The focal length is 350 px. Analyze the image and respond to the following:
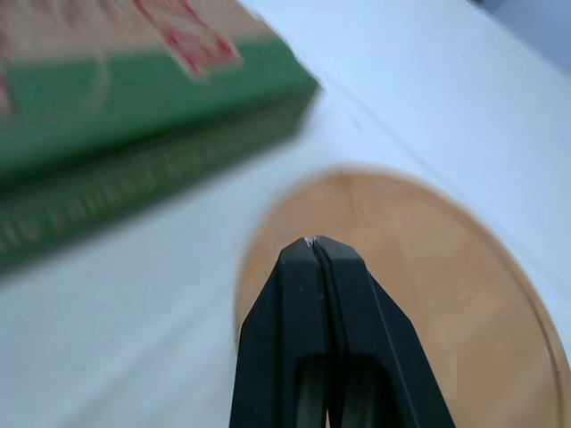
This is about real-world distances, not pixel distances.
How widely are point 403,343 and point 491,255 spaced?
0.723ft

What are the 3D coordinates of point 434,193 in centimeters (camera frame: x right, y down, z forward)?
(11.2, -1.6, 26.4)

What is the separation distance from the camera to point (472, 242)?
0.805ft

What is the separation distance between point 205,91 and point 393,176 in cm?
15.3

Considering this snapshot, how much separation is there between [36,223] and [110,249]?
0.040m

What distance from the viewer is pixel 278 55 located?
21.4 cm

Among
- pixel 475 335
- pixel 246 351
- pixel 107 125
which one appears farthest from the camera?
pixel 475 335

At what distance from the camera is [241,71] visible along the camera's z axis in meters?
0.194

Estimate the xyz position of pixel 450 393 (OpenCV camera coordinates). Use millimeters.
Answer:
(84, 92, 178)

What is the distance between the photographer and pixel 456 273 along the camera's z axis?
22.4cm

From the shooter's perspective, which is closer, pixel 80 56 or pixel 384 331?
pixel 384 331

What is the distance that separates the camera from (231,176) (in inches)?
8.94

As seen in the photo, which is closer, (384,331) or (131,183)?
(384,331)

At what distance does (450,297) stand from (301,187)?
0.377 feet

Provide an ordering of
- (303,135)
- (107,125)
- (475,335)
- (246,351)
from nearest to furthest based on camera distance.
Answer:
(246,351) → (107,125) → (475,335) → (303,135)

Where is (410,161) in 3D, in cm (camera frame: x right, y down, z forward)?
(10.2, -4.4, 28.5)

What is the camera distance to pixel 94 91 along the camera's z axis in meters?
0.151

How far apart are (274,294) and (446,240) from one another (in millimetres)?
201

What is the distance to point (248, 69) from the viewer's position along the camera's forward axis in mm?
197

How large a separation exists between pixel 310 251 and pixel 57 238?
147mm

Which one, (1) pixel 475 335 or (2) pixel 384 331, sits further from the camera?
(1) pixel 475 335

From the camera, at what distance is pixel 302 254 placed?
0.257ft

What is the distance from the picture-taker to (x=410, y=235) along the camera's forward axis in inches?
9.04
